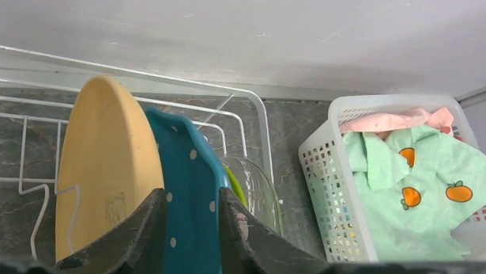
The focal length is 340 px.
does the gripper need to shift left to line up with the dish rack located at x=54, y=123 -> yes
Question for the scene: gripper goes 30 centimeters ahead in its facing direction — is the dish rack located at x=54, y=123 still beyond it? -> no
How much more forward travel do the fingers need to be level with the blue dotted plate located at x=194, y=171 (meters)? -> about 0.056 meters
